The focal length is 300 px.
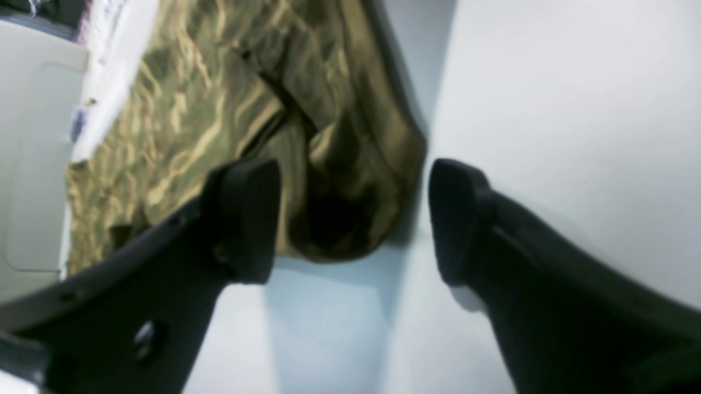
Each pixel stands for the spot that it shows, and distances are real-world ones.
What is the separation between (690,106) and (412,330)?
4.37 inches

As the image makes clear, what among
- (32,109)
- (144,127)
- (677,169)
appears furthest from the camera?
(32,109)

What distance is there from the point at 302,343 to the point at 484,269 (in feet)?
0.38

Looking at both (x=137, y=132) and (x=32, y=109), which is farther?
(x=32, y=109)

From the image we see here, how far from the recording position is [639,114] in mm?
87

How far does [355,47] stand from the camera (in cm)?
15.7

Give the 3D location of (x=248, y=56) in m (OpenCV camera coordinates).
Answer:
(-0.080, -0.109, 0.232)

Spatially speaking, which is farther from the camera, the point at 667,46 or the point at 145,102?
the point at 145,102

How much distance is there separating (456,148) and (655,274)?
0.230 ft

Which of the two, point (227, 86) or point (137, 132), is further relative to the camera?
point (137, 132)

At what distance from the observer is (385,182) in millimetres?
135

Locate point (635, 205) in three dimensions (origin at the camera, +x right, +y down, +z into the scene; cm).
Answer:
(8.1, 0.2, 8.4)

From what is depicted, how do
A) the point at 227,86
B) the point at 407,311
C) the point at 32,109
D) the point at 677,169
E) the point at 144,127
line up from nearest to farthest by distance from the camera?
the point at 677,169, the point at 407,311, the point at 227,86, the point at 144,127, the point at 32,109

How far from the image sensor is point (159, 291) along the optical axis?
0.06 metres

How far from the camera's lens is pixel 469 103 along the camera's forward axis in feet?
0.39

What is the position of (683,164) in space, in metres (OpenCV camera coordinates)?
(0.089, -0.009, 0.079)

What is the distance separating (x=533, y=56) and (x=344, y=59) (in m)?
0.09

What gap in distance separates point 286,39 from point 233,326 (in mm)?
195

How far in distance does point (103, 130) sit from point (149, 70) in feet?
0.88

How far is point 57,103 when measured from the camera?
0.72 m

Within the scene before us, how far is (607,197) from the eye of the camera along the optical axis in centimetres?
8.8

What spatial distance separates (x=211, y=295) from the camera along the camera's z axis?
82 millimetres

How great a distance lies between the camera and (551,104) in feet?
0.33
